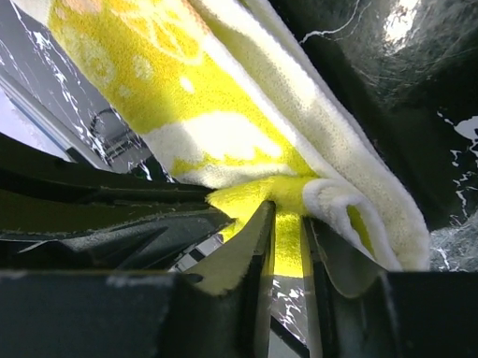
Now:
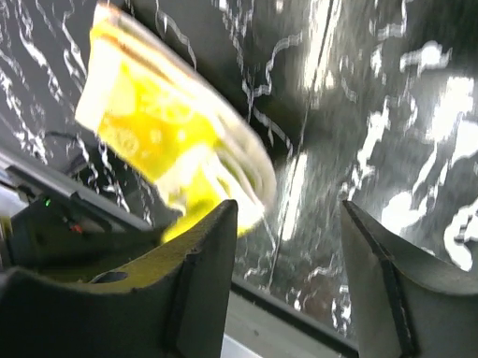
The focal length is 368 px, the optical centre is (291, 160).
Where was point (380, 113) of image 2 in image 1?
out of view
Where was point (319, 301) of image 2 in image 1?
out of view
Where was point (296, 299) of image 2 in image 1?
out of view
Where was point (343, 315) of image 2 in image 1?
out of view
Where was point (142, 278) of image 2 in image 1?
on the gripper
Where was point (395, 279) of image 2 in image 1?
on the gripper
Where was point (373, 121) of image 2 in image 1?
out of view
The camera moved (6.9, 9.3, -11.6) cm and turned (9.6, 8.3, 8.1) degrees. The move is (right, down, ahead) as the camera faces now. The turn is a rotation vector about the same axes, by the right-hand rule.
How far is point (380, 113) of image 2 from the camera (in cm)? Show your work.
In image 1: out of view, so can't triangulate
Estimated depth ≈ 20.4 cm
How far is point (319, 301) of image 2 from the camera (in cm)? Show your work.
In image 1: out of view, so can't triangulate
Estimated depth ≈ 34.5 cm
